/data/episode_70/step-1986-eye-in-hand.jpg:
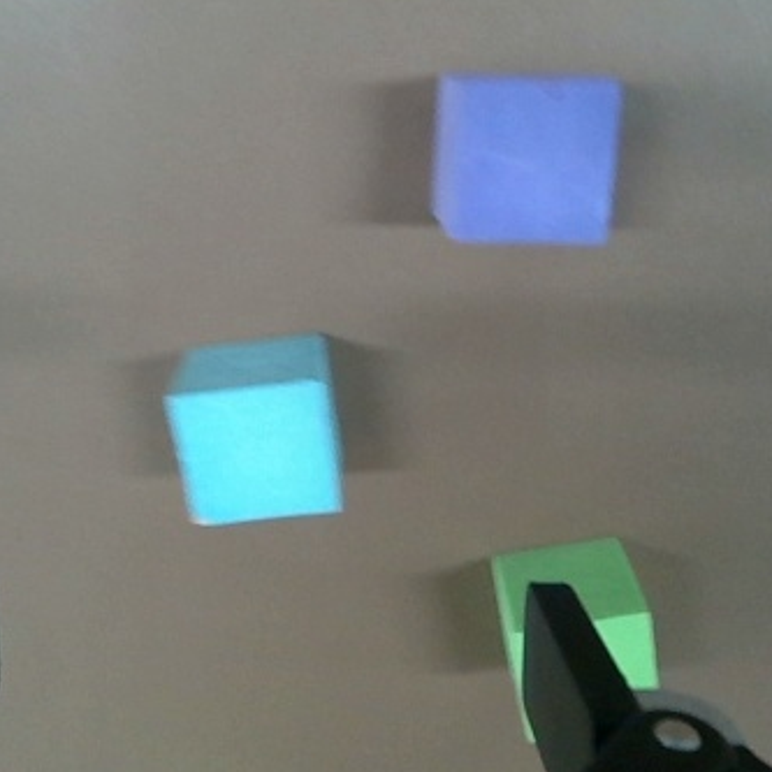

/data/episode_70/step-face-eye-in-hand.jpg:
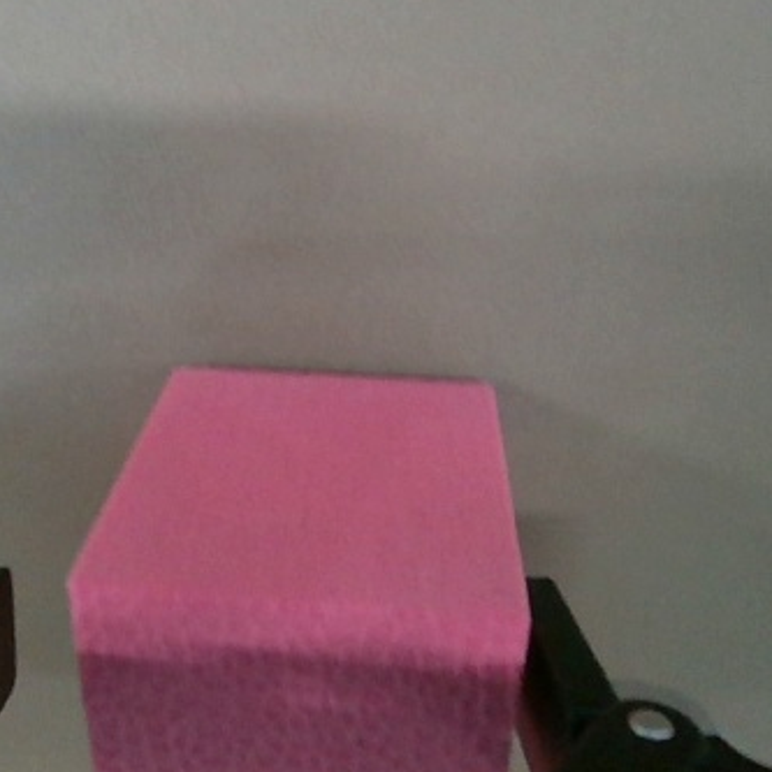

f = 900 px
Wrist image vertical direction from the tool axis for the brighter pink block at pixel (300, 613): up
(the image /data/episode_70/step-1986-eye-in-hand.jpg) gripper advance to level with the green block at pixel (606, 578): 24.1 cm
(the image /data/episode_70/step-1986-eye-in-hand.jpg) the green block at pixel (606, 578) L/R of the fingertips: right
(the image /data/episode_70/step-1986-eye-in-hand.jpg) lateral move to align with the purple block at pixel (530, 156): right by 8.8 cm
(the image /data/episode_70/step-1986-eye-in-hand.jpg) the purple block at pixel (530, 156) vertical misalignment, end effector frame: up by 9.5 cm
